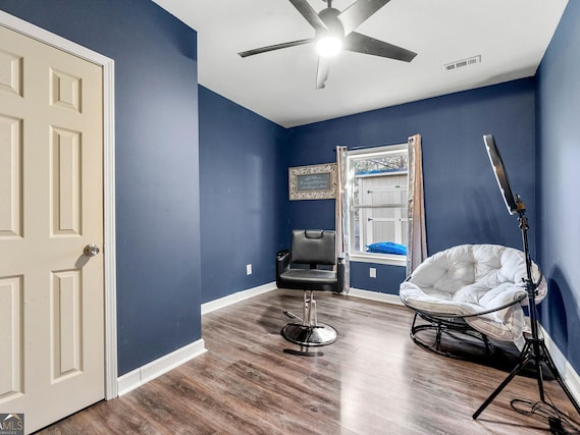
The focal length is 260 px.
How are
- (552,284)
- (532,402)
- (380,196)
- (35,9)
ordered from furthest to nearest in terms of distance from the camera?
1. (380,196)
2. (552,284)
3. (532,402)
4. (35,9)

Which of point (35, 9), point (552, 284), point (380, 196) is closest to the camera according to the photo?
point (35, 9)

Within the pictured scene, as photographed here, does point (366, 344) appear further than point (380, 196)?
No

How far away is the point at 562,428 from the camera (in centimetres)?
138

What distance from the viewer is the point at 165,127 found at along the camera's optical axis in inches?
73.9

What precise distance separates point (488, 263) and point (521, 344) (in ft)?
2.80

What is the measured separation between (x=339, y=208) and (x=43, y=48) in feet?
10.5

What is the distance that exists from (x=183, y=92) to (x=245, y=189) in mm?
1687

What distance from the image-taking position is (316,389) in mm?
1670

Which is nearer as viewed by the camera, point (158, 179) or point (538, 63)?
point (158, 179)

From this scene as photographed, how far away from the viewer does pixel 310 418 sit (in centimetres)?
143

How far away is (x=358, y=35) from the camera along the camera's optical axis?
63.9 inches

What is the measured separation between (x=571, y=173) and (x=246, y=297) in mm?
3308

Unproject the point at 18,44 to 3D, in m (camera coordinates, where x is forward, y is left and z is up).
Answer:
(1.24, 1.30, 0.83)

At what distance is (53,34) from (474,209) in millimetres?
3785

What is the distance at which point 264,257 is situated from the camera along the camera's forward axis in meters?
3.91

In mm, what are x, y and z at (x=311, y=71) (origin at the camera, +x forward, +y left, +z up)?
(2667, -213, 1468)

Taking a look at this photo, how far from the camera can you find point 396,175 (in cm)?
359

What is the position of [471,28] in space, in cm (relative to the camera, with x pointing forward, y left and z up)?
(205, -139, 145)

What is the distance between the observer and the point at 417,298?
2.18 metres

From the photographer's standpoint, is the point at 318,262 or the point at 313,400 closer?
the point at 313,400

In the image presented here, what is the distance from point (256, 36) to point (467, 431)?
2.90 meters

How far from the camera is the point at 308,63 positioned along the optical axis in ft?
8.25
